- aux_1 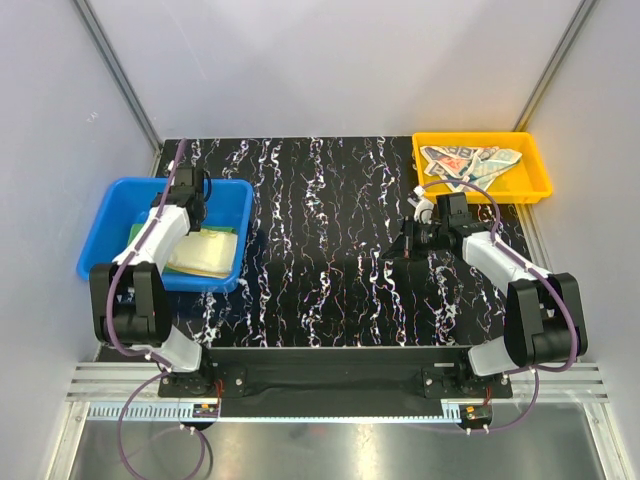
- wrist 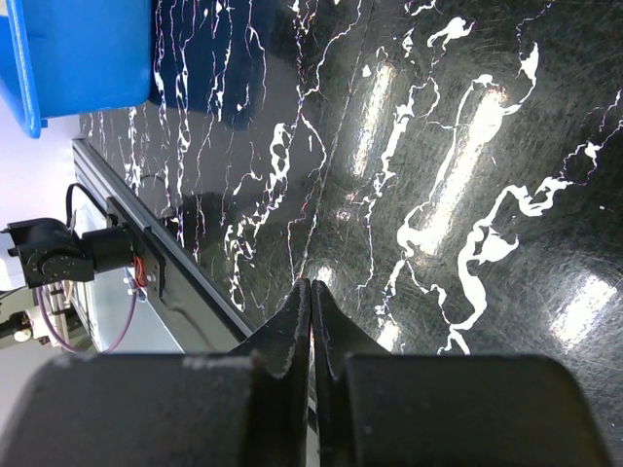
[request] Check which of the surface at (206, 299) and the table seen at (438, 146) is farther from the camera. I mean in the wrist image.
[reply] I think the surface at (206, 299).
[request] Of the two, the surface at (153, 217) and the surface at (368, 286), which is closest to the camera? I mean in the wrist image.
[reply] The surface at (368, 286) is closer.
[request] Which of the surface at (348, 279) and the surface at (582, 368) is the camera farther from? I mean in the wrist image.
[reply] The surface at (348, 279) sits farther back.
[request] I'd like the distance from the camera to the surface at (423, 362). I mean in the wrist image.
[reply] Looks like 1.3 inches.
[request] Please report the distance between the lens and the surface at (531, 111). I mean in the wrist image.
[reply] Roughly 6.6 inches from the viewpoint.
